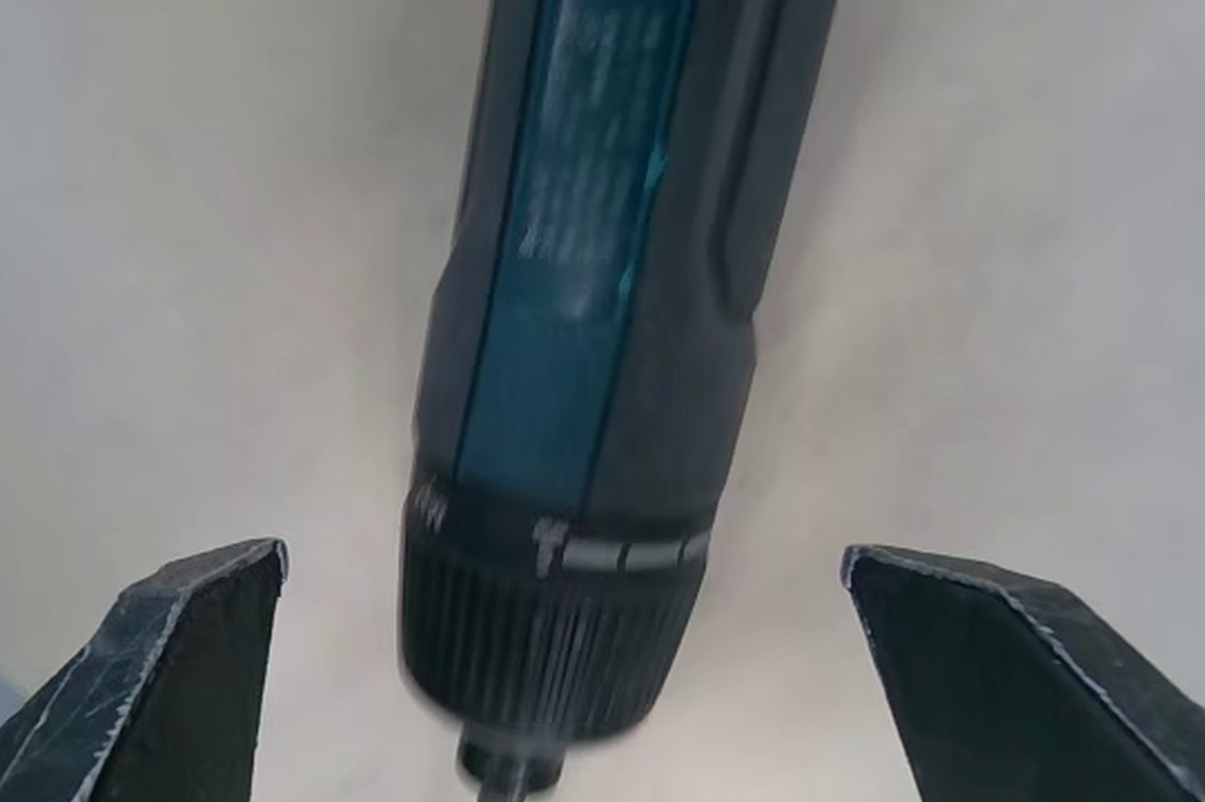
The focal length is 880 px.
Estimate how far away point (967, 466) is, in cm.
12.0
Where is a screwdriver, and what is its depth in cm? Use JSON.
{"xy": [649, 61], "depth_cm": 8.2}
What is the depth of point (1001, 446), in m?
0.12
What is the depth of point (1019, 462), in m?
0.12
